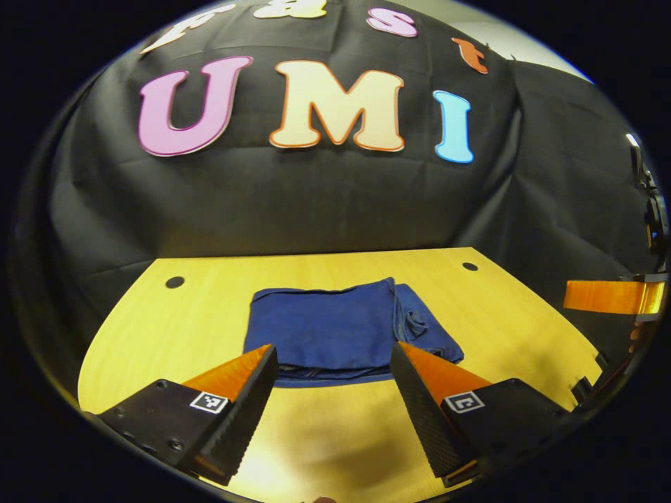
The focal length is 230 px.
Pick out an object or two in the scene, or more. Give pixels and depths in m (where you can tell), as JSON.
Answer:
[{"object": "yellow wooden table", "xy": [519, 315], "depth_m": 0.378}, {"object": "blue jeans", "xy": [337, 327]}]

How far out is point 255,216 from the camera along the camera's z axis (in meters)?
0.52

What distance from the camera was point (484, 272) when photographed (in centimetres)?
55.2

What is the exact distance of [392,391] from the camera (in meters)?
0.24

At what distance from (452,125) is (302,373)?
0.73 m

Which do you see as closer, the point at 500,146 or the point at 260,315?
the point at 260,315

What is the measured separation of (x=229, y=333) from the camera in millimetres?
338

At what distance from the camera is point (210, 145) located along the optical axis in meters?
0.40

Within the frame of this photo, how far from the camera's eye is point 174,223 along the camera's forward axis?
1.552 ft

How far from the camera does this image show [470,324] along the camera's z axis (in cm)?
37.1

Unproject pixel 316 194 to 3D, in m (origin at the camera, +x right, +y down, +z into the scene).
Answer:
(-0.044, -0.155, 0.518)

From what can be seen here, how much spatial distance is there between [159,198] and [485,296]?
86.7 centimetres

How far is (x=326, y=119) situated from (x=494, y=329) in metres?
0.63

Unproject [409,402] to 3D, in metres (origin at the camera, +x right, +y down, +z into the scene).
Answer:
(0.041, 0.095, 0.092)

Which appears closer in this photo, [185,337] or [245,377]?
[245,377]

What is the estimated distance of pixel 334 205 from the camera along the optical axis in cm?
54.2

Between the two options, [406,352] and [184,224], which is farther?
[184,224]

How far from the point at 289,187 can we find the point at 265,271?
0.24 metres
